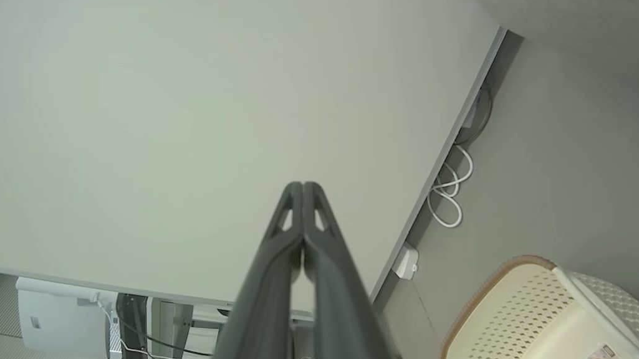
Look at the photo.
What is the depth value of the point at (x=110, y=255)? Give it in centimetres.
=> It's 78.3 cm away.
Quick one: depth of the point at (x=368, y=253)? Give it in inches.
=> 34.6 in or so.
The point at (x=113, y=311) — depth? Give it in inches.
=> It's 39.4 in away.
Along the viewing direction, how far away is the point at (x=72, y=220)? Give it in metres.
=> Depth: 0.721 m.
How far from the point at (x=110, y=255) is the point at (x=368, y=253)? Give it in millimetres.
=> Estimated: 706 mm.
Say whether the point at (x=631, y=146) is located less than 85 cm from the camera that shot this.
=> Yes
